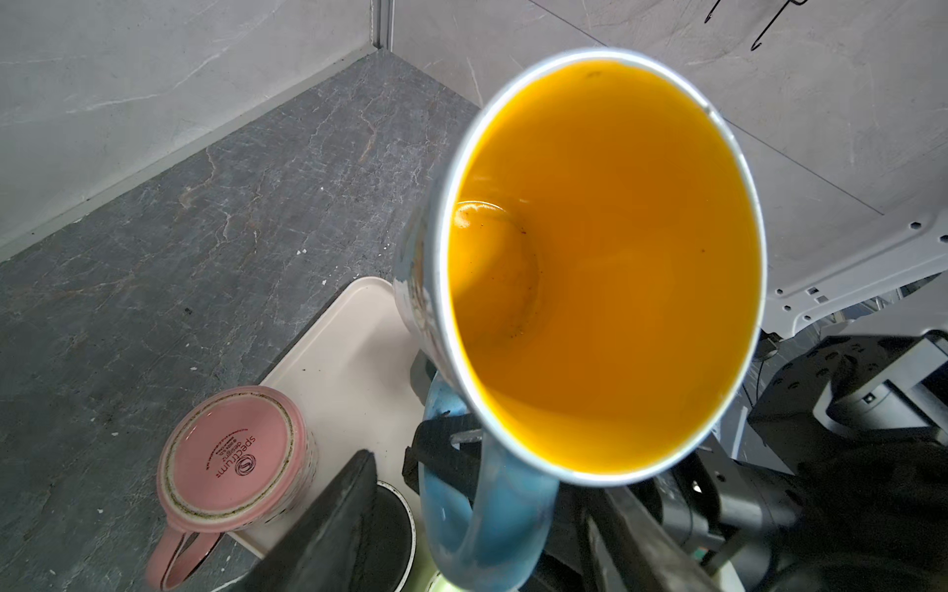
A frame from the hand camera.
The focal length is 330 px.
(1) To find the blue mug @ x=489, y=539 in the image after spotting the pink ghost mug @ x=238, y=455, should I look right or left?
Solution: right
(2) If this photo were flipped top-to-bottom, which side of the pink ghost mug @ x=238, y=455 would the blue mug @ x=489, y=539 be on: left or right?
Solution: right
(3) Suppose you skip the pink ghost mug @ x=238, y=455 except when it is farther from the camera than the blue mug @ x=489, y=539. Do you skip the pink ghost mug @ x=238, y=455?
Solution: no
